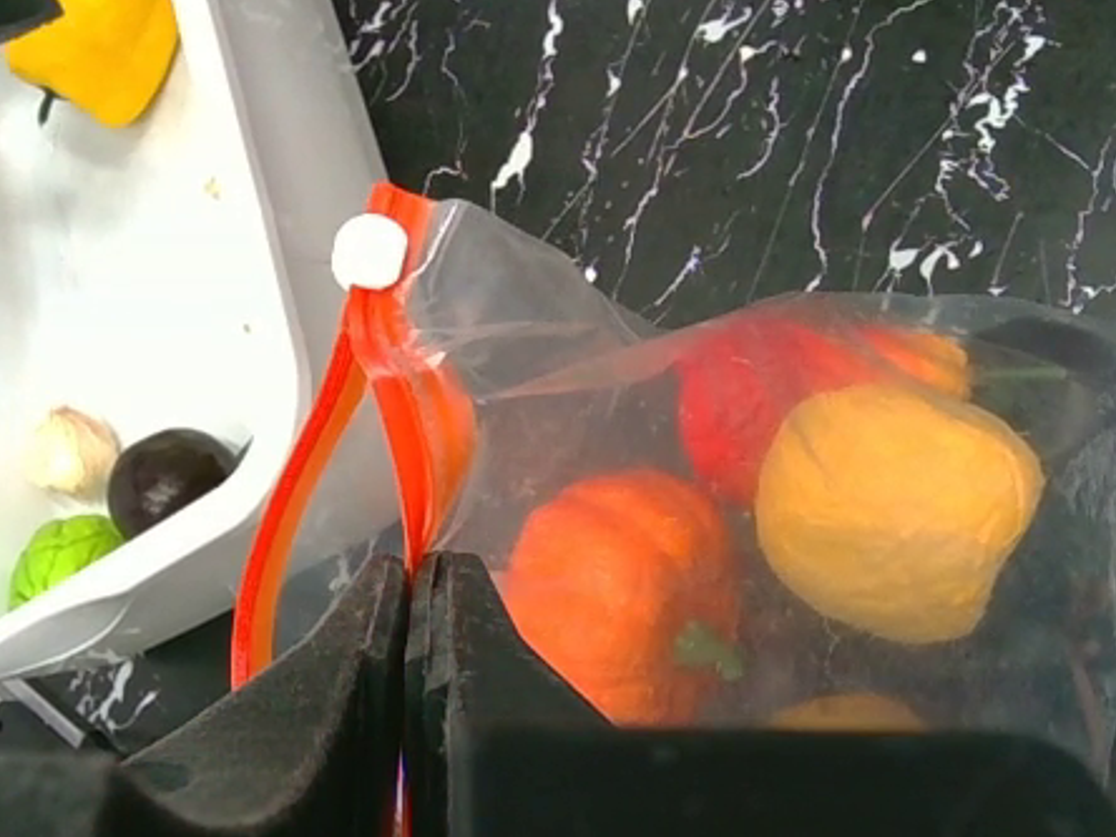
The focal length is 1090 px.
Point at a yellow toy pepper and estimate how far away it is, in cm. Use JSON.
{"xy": [99, 56], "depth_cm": 58.2}
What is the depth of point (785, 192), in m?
0.41
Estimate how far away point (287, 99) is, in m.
0.42
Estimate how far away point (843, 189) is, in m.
0.39
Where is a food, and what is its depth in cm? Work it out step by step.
Pixel: (172, 466)
Opposite edges: (108, 506), (215, 440)
Size in the image = √((215 - 108)² + (506 - 440)²) = 126 px
Actual size ≈ 5.8 cm
Distance from the camera = focal length × actual size / size in the image = 1090 × 5.8 / 126 = 50.2 cm
